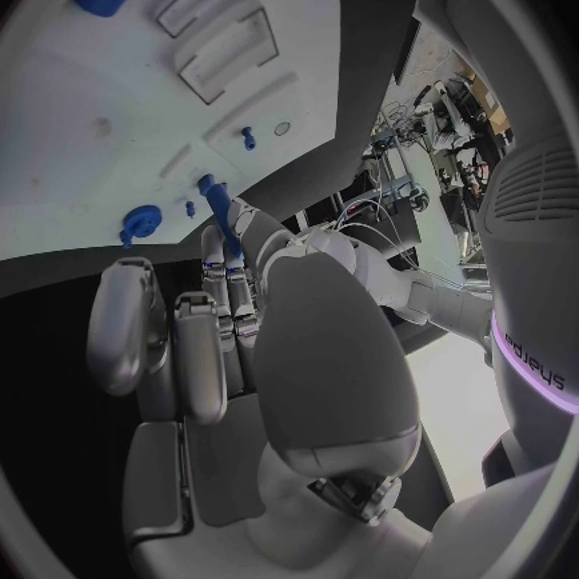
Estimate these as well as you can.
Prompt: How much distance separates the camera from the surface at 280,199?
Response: roughly 46.2cm

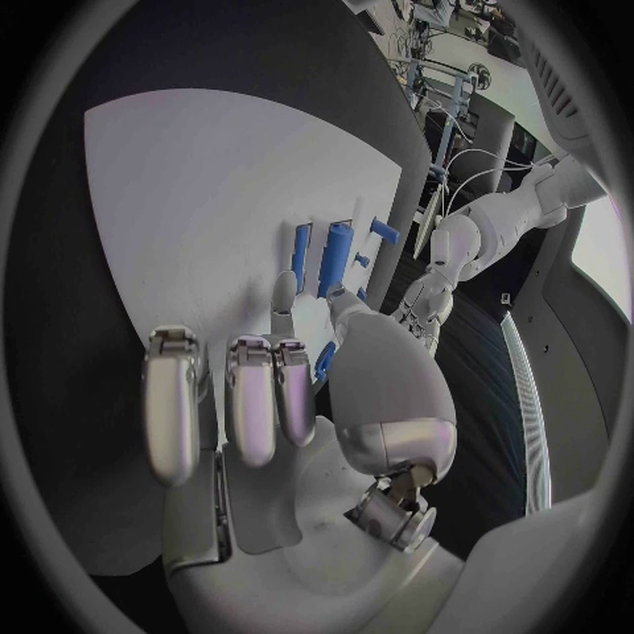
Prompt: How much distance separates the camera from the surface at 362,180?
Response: roughly 18.3cm

